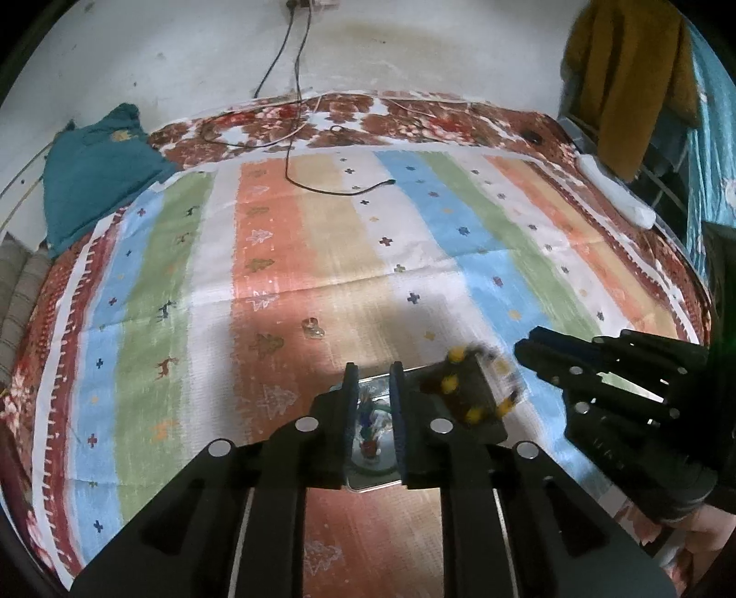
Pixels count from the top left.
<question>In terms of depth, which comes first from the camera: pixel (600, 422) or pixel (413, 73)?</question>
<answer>Pixel (600, 422).</answer>
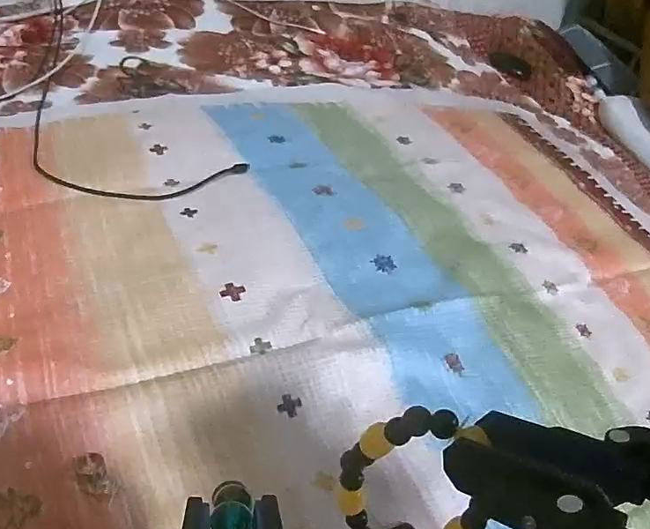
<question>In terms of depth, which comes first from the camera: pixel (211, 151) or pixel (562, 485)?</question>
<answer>Pixel (562, 485).</answer>
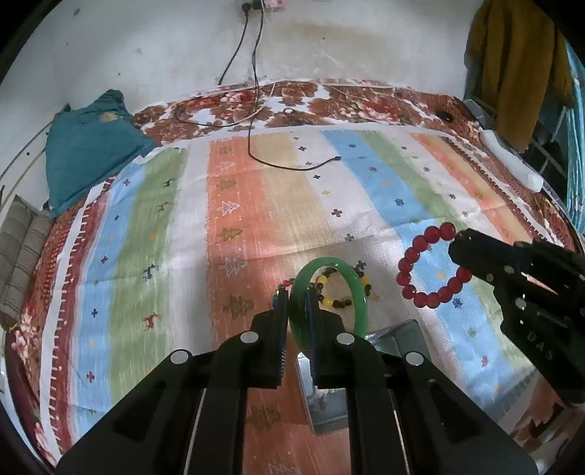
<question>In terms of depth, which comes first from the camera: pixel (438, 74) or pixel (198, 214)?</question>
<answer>Pixel (198, 214).</answer>
